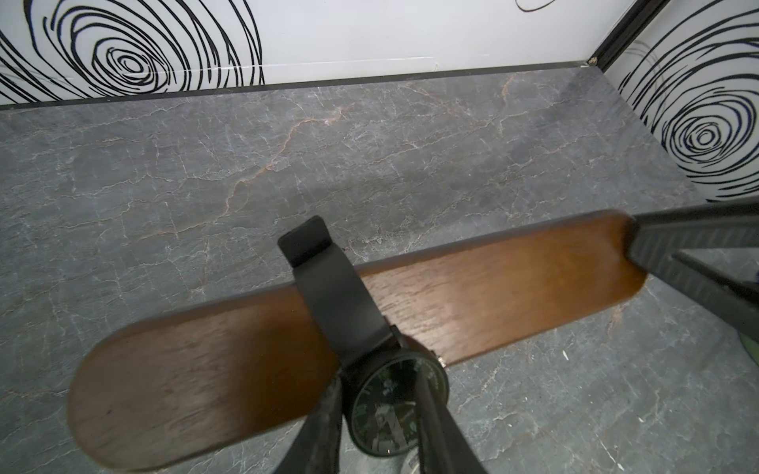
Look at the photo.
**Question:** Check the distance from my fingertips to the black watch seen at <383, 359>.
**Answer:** That's about 1.9 centimetres.

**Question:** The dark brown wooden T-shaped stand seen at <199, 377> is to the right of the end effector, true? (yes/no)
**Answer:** no

